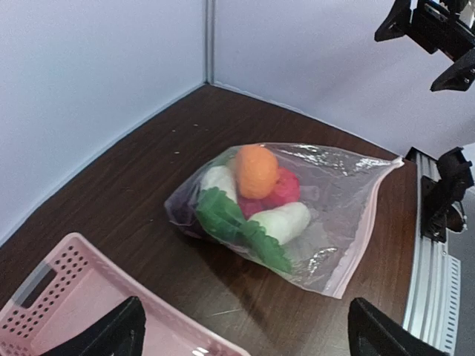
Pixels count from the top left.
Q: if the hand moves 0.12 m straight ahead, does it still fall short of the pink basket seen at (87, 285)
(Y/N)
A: Y
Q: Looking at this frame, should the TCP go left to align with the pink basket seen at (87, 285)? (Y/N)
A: Y
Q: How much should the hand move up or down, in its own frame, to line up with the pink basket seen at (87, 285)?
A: 0.187 m down
